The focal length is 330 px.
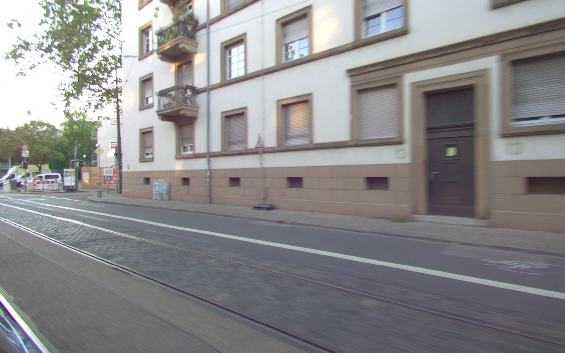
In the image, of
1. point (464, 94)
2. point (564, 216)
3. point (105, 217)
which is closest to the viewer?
point (564, 216)

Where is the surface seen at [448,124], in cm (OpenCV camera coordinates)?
(467, -143, 932)

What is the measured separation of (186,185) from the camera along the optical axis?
17957mm

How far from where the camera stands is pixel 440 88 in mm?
9334

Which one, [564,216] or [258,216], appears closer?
[564,216]

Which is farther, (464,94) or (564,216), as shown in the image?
(464,94)

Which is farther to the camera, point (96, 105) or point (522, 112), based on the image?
point (96, 105)

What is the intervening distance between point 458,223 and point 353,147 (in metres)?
3.78

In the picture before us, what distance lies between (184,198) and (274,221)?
8.47 m

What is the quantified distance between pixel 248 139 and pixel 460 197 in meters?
8.42

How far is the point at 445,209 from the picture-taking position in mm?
9486

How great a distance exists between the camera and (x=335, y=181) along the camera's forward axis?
1147cm

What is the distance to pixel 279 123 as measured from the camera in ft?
43.1

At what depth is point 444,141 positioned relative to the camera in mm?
9420

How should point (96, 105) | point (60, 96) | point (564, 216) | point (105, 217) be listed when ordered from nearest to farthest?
point (564, 216) → point (105, 217) → point (60, 96) → point (96, 105)

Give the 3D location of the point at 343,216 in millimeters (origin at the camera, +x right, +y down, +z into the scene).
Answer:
(1975, 1280, 10860)

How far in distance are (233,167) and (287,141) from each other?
317 cm

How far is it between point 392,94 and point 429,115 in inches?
51.8

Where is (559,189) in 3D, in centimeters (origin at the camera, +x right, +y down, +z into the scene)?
(648, 30, 783)

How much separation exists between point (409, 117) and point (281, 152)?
506cm

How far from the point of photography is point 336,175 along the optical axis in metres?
11.4

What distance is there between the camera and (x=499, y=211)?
8.32m

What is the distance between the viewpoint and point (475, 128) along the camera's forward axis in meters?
8.92
